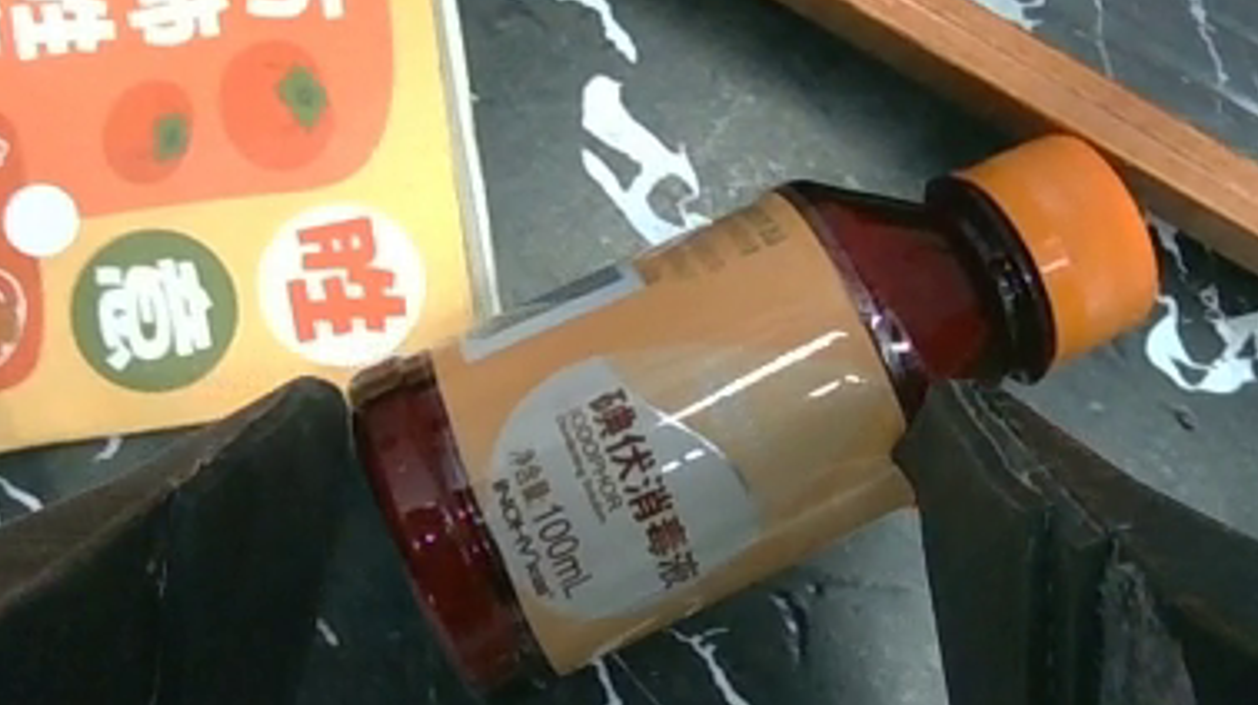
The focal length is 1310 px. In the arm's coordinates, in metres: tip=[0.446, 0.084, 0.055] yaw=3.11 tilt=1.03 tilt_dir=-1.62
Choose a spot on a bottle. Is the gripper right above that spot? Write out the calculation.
Bottle: at (650, 437)
Spot straight below the gripper: (630, 405)
Error right in the image ≈ 0.002 m
Error up in the image ≈ -0.004 m
Image right, in the arm's axes = (cos(yaw), sin(yaw)) = (cos(3.11), sin(3.11)) = (-1.000, 0.032)
Image up, in the arm's axes = (-sin(yaw), cos(yaw)) = (-0.032, -1.000)
Move = error right * image right + error up * image up = 0.002 * (-1.000, 0.032) + (-0.004) * (-0.032, -1.000) = (-0.002, 0.004) m
Goal = tip + move = (0.446, 0.084) + (-0.002, 0.004) = (0.444, 0.088) m
Distance to move = sqrt((-0.002)^2 + 0.004^2) = 0.004 m
Lined up (within 0.02 m)? 0.004 < 0.02, so yes
